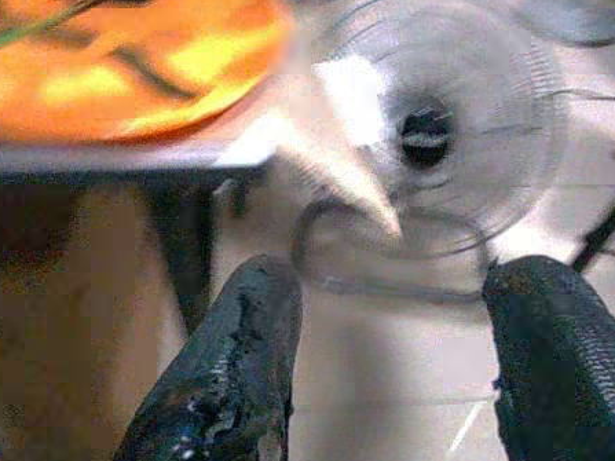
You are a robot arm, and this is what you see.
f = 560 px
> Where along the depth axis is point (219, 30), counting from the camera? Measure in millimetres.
356 millimetres
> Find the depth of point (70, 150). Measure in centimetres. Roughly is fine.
28 centimetres
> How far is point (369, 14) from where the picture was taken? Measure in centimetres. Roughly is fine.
86 centimetres
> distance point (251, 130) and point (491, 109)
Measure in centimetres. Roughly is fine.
63 centimetres
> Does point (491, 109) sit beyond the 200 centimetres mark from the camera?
No
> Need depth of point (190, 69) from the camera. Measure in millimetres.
325 millimetres
